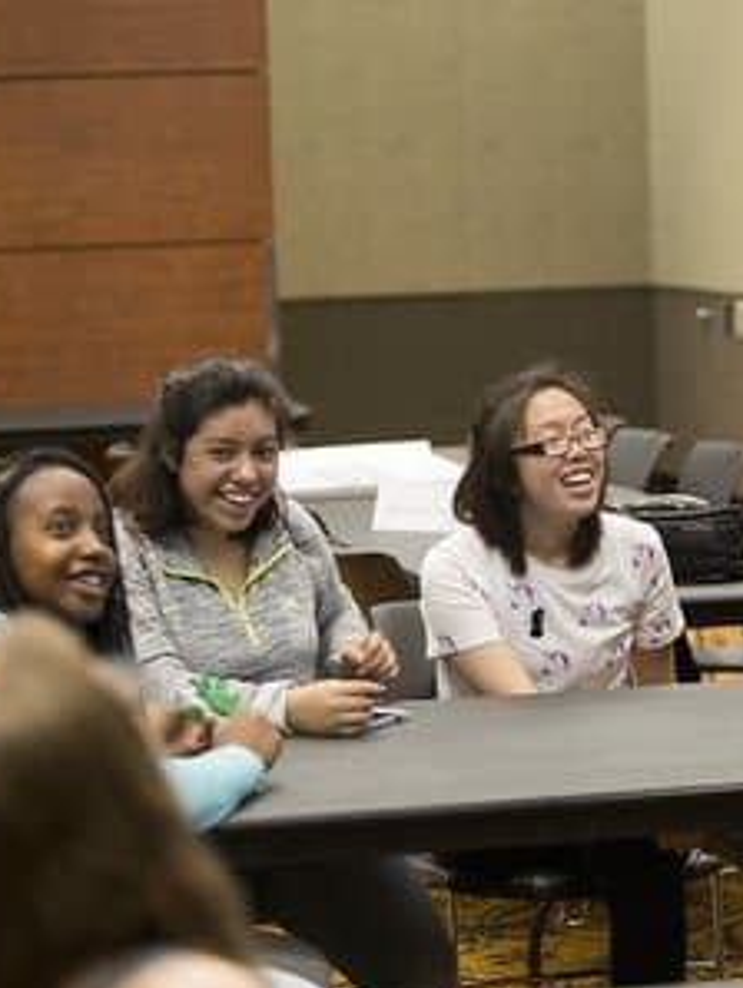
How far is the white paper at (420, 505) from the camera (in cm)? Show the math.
Opposite edges: (372, 521), (458, 521)
Real size ≈ 21.7 cm
Size in pixels = 458 - 372 = 86 px
Focal length ≈ 2780 px
Depth = focal length * real size / size in pixels = 2780 * 21.7 / 86 = 701.5 cm
